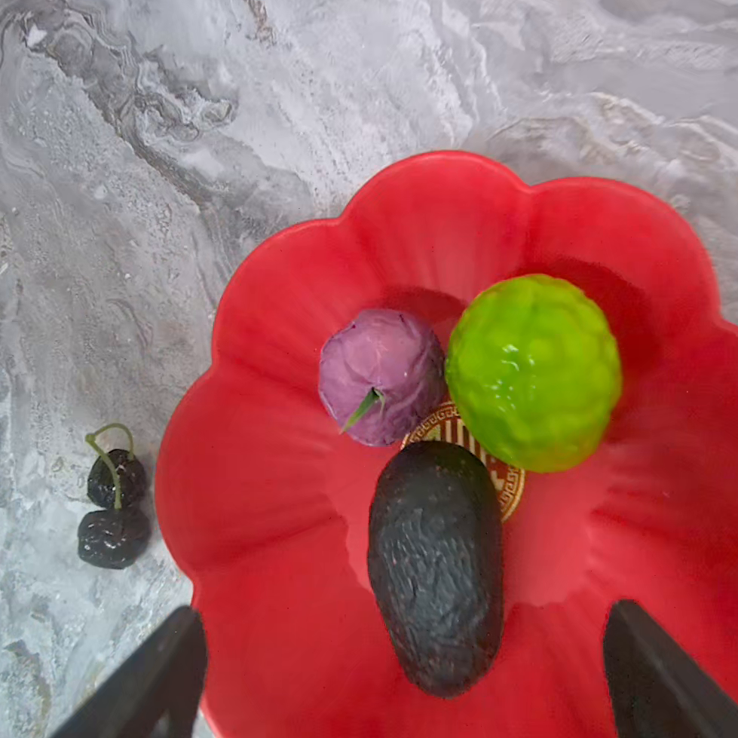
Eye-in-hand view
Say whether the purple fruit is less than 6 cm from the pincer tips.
no

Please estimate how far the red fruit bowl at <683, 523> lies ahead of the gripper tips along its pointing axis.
About 8.2 cm.

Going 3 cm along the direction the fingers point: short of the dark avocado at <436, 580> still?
yes

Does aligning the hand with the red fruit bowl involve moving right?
yes

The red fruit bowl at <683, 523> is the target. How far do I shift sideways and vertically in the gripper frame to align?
Shift 11.2 cm right and 5.8 cm down.

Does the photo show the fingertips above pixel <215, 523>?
No.

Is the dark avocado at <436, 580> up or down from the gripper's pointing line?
It's down.

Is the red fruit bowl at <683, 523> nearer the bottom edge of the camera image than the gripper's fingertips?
No.

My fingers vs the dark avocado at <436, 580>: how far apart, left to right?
For the dark avocado at <436, 580>: 1.5 cm right.

